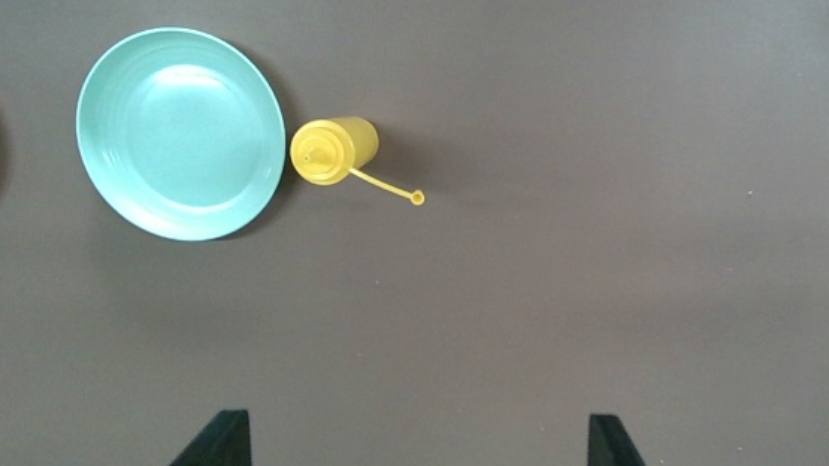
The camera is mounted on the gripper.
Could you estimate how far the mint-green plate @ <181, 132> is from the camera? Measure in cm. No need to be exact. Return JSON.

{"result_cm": 56}

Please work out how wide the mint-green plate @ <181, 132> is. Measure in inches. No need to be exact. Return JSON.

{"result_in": 8}

